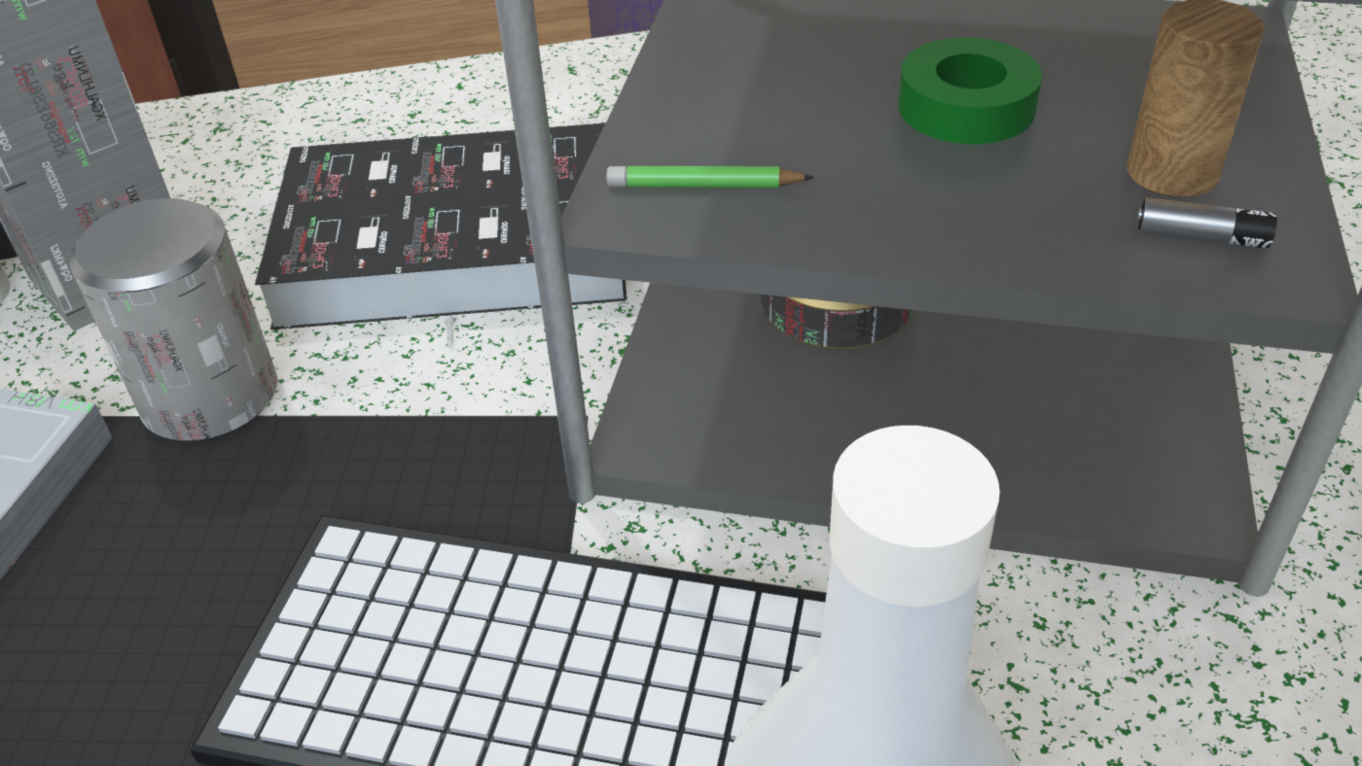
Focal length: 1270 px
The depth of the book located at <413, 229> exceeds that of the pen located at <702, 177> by 0.20m.
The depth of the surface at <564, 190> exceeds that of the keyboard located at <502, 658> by 0.22m.
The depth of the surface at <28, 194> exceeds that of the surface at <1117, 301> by 0.20m.
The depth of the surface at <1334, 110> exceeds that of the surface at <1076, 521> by 0.27m.
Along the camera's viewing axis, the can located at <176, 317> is 0.62m out.
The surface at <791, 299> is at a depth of 0.67m.
